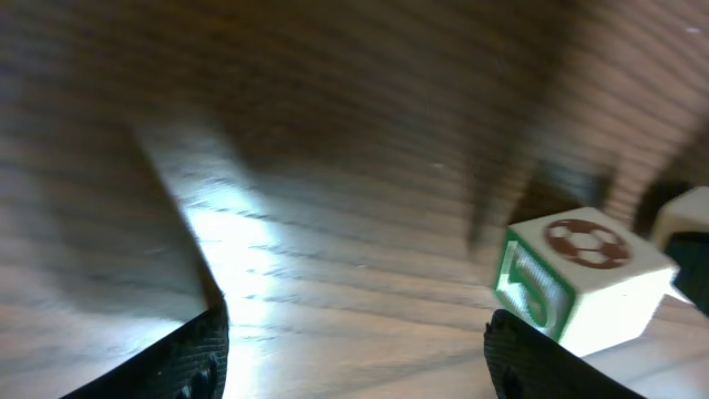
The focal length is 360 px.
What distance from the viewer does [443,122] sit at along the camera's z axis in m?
0.084

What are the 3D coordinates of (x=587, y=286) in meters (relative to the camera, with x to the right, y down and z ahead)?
(0.055, 0.021, 0.085)

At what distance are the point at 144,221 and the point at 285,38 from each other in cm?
4.7

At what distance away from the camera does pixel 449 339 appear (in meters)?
0.131

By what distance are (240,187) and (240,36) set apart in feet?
0.099

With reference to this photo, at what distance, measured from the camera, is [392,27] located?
0.070m

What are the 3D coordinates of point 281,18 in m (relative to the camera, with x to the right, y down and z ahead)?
(-0.013, -0.032, 0.063)

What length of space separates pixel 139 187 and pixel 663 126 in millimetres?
142

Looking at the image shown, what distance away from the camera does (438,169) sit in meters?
0.090

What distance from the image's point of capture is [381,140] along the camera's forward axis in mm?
82

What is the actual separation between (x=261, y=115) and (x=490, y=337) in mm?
79

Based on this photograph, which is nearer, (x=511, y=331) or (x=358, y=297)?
(x=511, y=331)

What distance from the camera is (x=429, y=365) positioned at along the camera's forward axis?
136mm

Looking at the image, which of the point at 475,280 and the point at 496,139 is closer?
the point at 496,139

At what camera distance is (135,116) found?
6.5 centimetres

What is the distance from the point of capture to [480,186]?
9.7 centimetres

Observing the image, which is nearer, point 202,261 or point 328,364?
point 202,261

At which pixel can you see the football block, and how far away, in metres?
(582, 282), 0.086 metres
